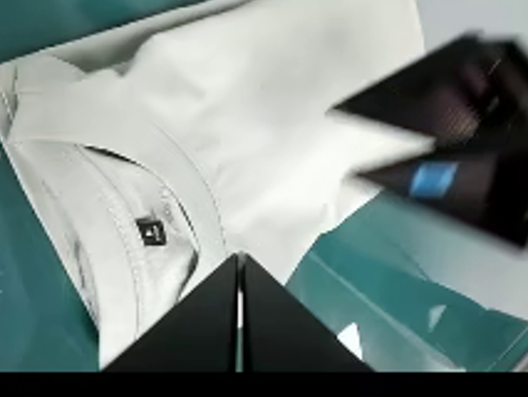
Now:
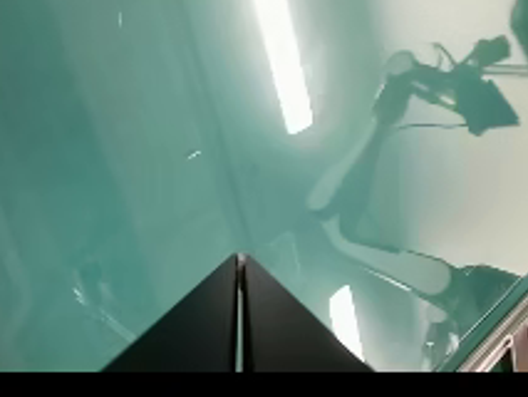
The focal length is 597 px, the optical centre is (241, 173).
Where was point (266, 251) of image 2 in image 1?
hidden
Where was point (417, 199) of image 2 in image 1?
[425, 245]
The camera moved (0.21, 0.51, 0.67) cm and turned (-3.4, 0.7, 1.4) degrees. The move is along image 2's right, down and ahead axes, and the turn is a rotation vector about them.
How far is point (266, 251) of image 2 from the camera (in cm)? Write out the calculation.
Match in image 1: hidden, so can't triangulate
Depth: about 44.8 cm
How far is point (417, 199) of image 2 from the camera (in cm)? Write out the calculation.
Match in image 1: (425, 245)
Lens distortion: small
Without the rotation = (425, 245) rotated by (3.4, -0.7, -1.4) degrees = (417, 205)
Disparity in y = 205 - 199 = 6 px, too small to triangulate
Depth: about 55.3 cm
